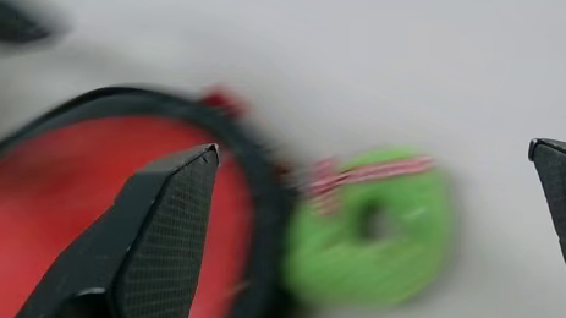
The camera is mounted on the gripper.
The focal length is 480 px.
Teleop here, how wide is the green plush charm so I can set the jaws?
2.6 inches
